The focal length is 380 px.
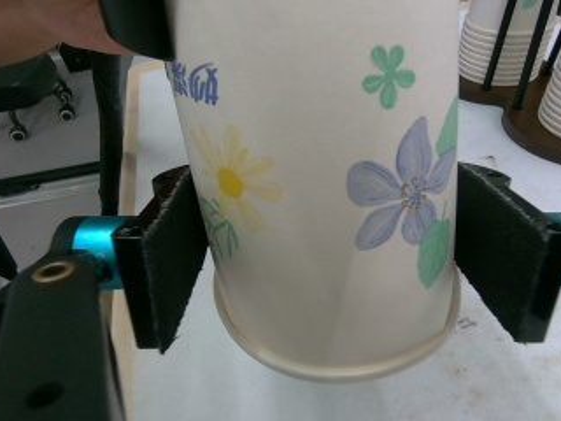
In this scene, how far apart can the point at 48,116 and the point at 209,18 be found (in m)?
2.146

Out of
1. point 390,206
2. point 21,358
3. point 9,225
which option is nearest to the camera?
point 21,358

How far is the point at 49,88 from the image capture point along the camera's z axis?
33.2 cm

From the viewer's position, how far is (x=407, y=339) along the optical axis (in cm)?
9.1

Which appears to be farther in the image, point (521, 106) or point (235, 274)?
point (521, 106)

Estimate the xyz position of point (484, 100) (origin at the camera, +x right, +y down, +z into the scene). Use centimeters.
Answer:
(18.0, -9.6, 32.6)

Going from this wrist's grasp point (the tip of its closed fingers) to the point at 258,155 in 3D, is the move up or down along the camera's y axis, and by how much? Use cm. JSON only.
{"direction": "up", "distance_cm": 1.7}

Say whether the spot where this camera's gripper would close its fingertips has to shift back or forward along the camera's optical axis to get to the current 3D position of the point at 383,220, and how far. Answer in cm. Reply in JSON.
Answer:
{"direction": "back", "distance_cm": 3.5}

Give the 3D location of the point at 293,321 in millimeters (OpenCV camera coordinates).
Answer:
(3, 26, 89)

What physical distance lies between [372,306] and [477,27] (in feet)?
1.066

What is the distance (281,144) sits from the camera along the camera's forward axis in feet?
0.236

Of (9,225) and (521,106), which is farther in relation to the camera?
(9,225)

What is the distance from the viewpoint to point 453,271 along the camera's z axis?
95mm

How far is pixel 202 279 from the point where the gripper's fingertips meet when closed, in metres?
0.129

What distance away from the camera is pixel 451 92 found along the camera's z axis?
75 millimetres

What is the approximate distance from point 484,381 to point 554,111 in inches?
8.25

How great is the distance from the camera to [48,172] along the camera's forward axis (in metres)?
1.447

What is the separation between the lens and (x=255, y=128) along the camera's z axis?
7.2 cm

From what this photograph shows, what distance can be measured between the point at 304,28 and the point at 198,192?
45mm

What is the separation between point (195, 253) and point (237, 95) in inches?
1.77

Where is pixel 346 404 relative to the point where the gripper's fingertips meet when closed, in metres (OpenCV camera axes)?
(0.015, 0.077, 0.051)

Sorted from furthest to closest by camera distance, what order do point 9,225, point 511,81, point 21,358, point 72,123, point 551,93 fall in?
1. point 72,123
2. point 9,225
3. point 511,81
4. point 551,93
5. point 21,358

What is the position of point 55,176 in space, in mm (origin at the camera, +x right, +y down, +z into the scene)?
(-836, -127, 1445)

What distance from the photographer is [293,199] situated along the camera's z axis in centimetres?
7.6

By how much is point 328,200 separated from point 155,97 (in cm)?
37.9

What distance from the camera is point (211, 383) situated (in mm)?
177

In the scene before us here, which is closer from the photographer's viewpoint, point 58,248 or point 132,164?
point 58,248
